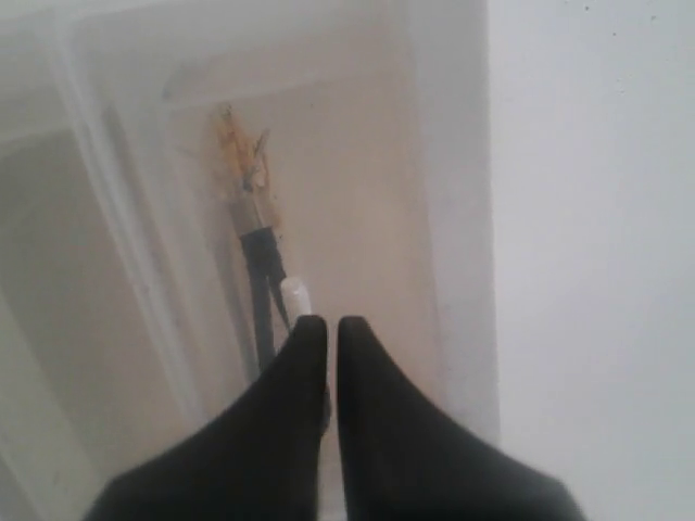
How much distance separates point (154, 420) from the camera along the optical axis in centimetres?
17.5

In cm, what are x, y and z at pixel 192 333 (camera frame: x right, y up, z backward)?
(-4.6, -2.9, -16.2)

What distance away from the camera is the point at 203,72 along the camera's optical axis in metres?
0.135

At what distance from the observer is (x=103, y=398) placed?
0.170m

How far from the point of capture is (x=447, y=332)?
0.510 ft

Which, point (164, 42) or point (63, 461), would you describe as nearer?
point (164, 42)

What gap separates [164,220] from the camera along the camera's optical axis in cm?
14.7

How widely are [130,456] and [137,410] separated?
20mm

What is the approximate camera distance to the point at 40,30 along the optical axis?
13.0 cm

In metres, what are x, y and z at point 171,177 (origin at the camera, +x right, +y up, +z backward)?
(-0.047, 0.016, -0.144)

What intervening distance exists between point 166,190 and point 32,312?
56mm

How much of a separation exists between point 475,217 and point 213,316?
0.267ft

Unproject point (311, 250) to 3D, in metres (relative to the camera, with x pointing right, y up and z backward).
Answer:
(-0.010, -0.004, -0.155)

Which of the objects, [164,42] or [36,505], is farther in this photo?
[36,505]

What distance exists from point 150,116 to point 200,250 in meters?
0.039

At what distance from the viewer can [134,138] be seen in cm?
13.8

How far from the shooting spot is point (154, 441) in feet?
0.584

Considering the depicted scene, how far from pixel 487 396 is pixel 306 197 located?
3.33 inches

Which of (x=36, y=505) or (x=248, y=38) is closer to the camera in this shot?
(x=248, y=38)

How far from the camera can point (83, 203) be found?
14.6 cm

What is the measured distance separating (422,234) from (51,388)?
12.3 cm
